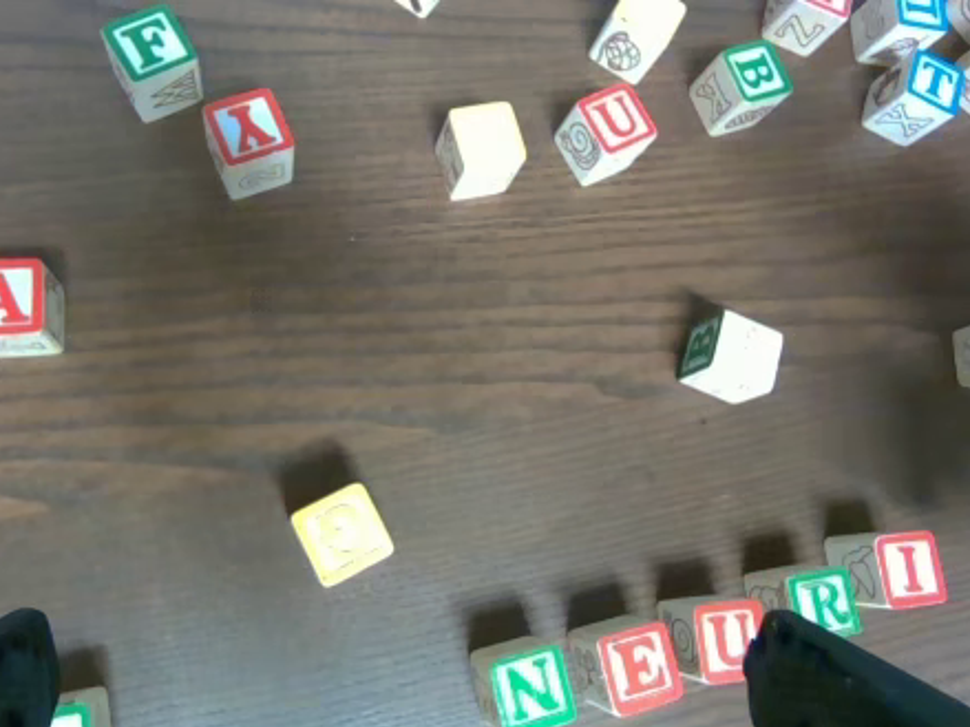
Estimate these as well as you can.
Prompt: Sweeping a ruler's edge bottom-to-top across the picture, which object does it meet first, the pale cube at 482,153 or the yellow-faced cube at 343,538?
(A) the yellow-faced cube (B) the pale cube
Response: (A)

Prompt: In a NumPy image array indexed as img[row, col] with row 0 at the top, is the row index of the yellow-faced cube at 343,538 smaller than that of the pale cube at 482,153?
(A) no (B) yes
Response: (A)

